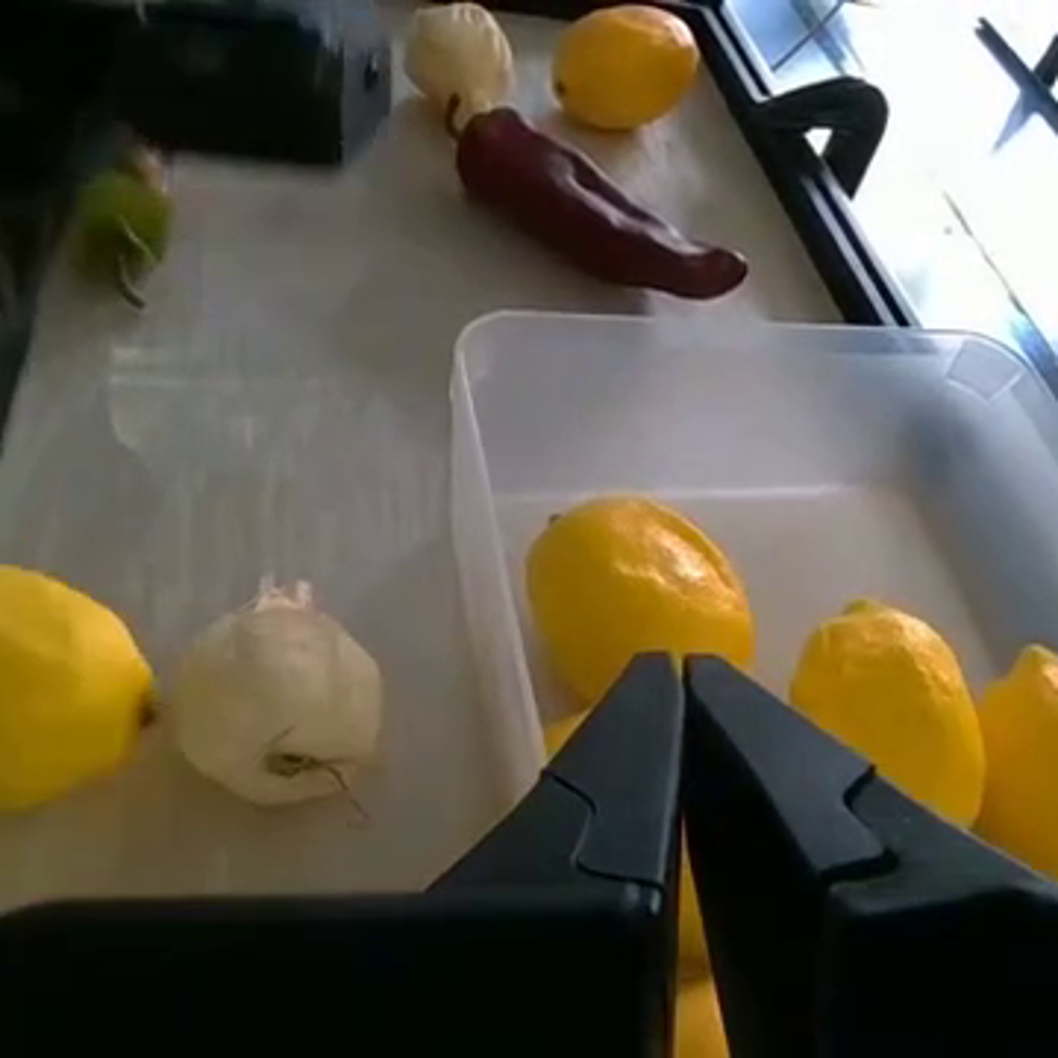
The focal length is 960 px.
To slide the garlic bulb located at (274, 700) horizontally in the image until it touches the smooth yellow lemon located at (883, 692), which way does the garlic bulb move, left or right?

right

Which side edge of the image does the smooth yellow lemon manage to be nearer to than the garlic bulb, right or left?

right

